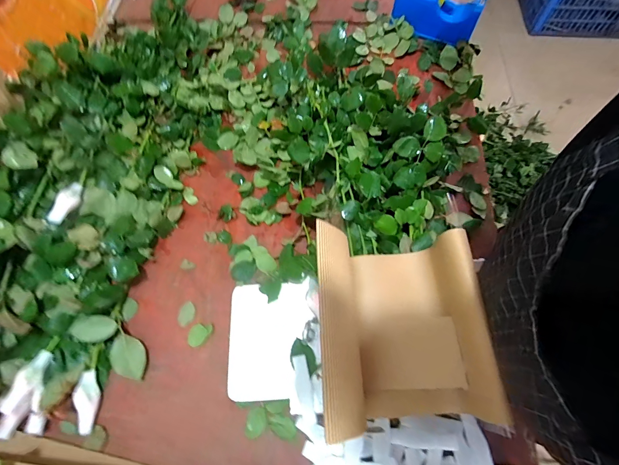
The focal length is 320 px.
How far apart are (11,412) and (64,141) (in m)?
0.455

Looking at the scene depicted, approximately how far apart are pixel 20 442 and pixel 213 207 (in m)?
0.463

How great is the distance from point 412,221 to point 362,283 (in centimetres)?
13.0

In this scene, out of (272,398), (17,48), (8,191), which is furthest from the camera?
(17,48)

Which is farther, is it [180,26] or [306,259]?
[180,26]

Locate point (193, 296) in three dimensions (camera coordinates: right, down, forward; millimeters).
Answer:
(-202, 112, 556)

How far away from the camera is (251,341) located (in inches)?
20.17

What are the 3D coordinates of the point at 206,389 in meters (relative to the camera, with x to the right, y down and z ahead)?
(-0.162, 0.247, 0.504)

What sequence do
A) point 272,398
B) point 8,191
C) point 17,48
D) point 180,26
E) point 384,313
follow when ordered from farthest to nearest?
1. point 180,26
2. point 17,48
3. point 8,191
4. point 272,398
5. point 384,313

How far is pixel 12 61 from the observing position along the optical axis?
63.0cm

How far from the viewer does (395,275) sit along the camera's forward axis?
1.507 ft

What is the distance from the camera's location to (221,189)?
642 mm

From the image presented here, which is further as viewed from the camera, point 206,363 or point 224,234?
point 224,234

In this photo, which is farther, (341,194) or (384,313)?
(341,194)

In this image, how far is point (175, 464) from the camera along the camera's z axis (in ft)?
1.509

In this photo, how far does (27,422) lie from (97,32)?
901mm

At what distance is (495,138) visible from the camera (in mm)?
1668

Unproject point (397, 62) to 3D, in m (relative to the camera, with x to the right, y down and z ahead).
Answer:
(0.213, -0.407, 0.768)

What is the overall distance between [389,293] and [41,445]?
556 millimetres

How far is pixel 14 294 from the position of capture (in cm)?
52.2

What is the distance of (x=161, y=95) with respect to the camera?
2.315ft

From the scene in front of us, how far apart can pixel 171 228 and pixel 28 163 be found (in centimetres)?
24.5

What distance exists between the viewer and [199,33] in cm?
81.8
